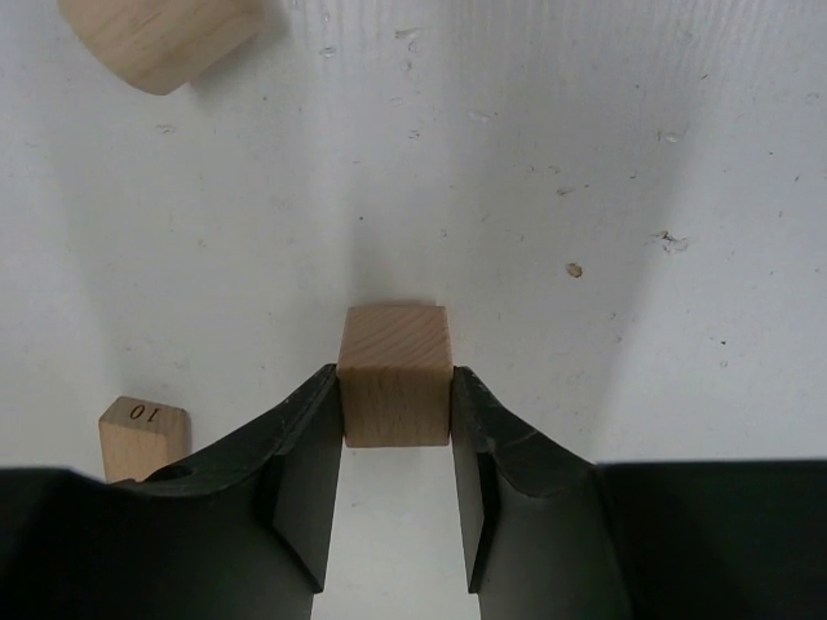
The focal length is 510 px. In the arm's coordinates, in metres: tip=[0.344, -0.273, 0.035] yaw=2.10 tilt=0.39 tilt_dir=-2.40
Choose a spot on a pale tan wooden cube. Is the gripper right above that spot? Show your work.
Pale tan wooden cube: at (396, 346)
Spot straight below the gripper: (397, 372)
Gap right in the picture ≈ 0.001 m
Gap up in the picture ≈ 0.013 m
Picture right, in the arm's axes = (cos(yaw), sin(yaw)) = (cos(2.10), sin(2.10)) = (-0.505, 0.863)
Picture up, in the arm's axes = (-sin(yaw), cos(yaw)) = (-0.863, -0.505)
Move = gap right × picture right + gap up × picture up = 0.001 × (-0.505, 0.863) + 0.013 × (-0.863, -0.505) = (-0.012, -0.006) m
New position = tip + move = (0.344, -0.273) + (-0.012, -0.006) = (0.332, -0.279) m
Length of the move = √((-0.012)² + (-0.006)²) = 0.013 m
Lined up (within 0.02 m)? 0.013 < 0.02, so yes
